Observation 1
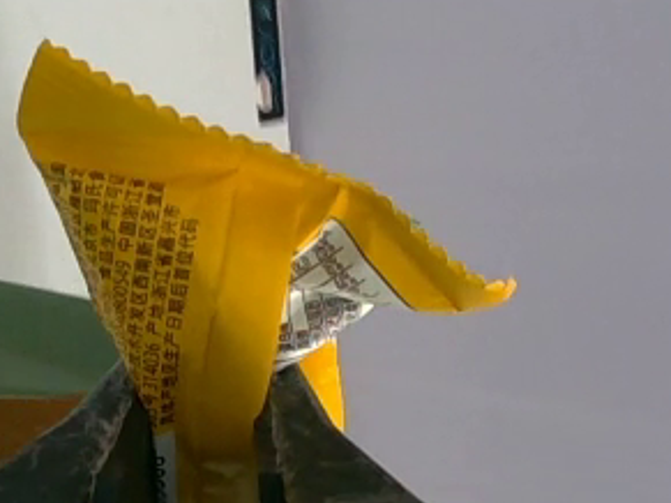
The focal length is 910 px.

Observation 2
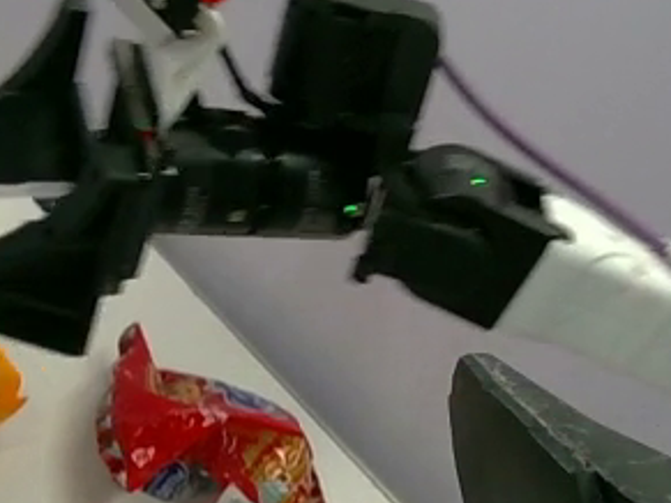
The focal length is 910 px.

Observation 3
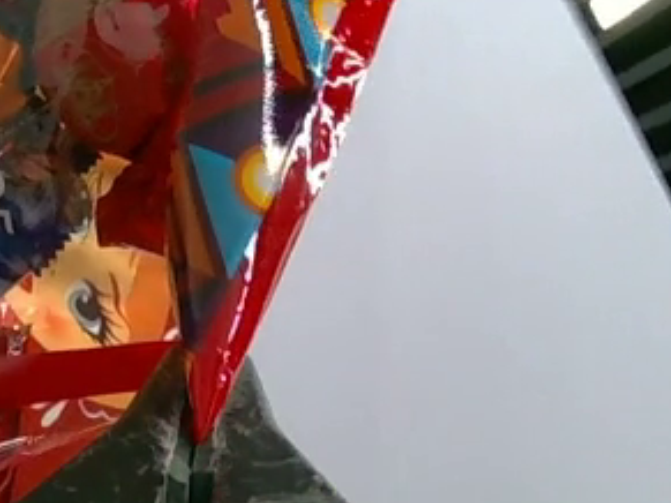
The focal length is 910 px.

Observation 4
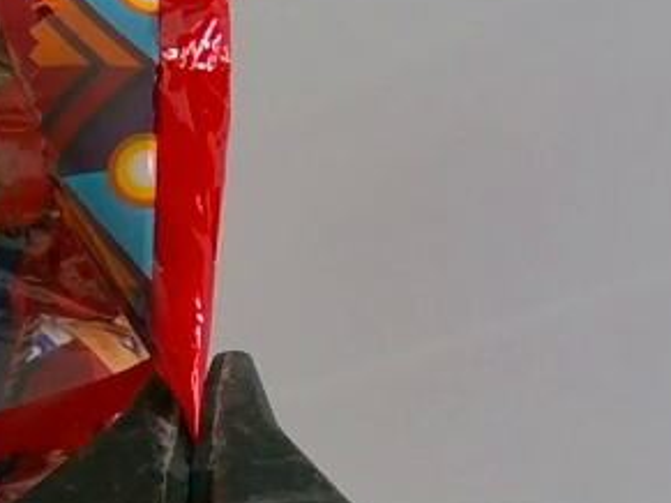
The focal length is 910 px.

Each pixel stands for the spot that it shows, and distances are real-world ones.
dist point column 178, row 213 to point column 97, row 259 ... 1.1 cm
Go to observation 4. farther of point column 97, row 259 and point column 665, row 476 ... point column 665, row 476
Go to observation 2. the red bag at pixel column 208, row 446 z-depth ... 74.1 cm
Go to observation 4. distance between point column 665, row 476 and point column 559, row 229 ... 17.2 cm
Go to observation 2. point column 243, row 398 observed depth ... 78.8 cm
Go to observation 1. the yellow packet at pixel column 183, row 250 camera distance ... 11.4 cm
